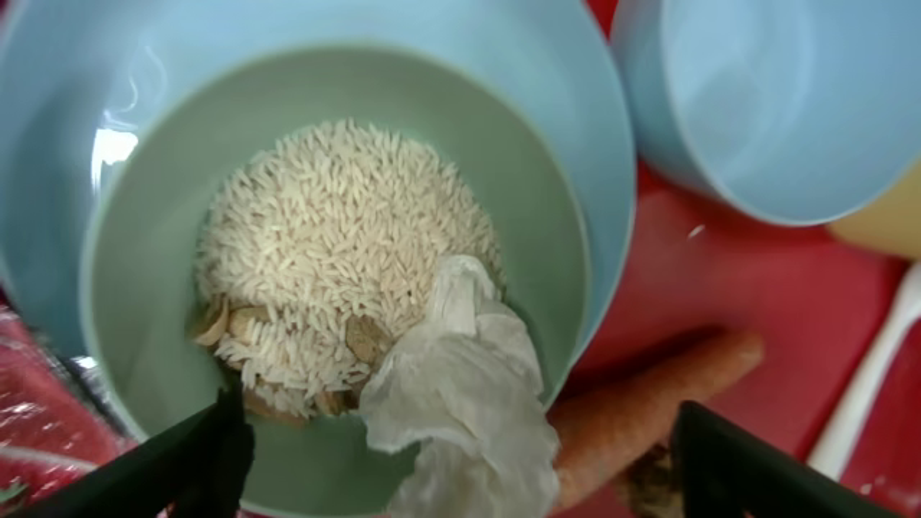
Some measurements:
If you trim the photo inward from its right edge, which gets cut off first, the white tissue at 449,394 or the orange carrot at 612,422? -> The orange carrot.
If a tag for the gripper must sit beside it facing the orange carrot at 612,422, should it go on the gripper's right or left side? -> Right.
